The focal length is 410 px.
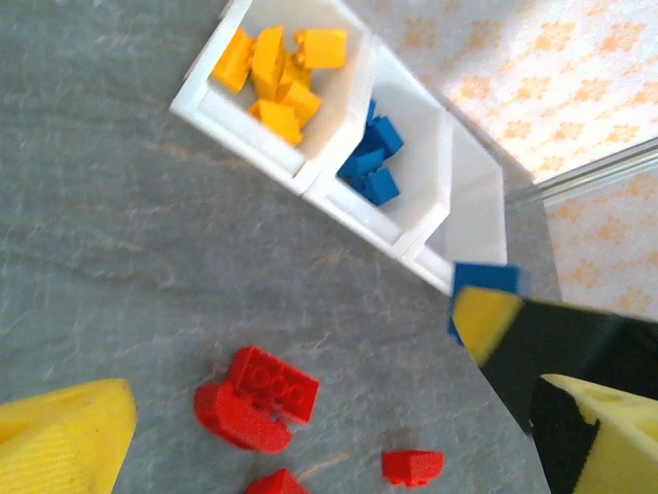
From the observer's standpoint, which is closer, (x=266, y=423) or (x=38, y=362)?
(x=38, y=362)

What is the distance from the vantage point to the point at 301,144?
35.9 centimetres

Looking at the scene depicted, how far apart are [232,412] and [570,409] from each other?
0.673 feet

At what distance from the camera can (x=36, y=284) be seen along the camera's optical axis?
0.22 meters

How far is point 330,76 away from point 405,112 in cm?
10.8

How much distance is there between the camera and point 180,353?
26.5 centimetres

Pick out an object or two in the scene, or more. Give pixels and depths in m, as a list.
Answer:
- red bricks (268, 386): 0.277 m
- tray (427, 176): 0.410 m

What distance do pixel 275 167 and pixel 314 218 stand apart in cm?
7.5

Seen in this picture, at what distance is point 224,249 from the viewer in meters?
0.31

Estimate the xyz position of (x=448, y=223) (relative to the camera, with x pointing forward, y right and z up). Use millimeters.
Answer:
(529, 163, 32)

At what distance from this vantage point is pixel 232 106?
29.5 centimetres

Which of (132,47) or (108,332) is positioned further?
(132,47)

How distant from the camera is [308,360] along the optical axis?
13.00 inches

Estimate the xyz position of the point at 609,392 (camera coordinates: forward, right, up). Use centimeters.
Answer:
(8.0, 5.7, -2.9)

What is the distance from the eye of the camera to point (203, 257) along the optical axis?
0.29 meters

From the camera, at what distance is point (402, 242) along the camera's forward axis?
0.39 metres

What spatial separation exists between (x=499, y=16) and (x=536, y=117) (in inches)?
9.09

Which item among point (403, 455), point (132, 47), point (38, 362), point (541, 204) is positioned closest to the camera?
point (38, 362)
